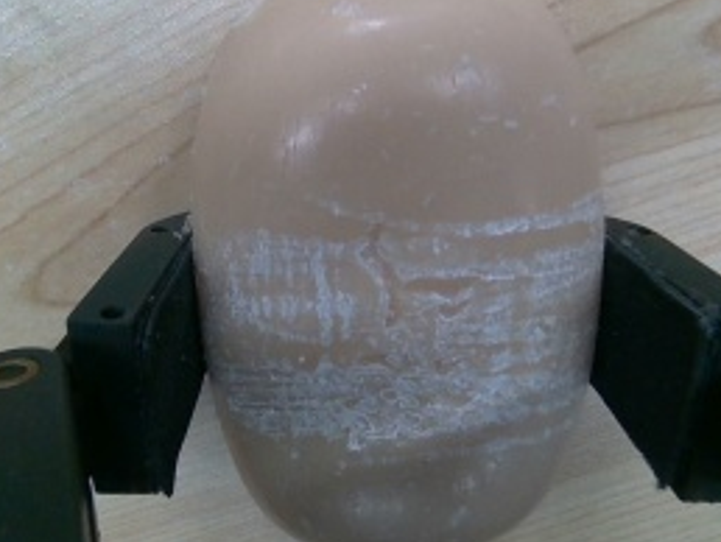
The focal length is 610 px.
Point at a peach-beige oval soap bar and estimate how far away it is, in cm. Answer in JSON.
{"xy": [398, 216], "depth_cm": 6.6}
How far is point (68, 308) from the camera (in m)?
0.105
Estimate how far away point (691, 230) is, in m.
0.102
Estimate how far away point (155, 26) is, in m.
0.092
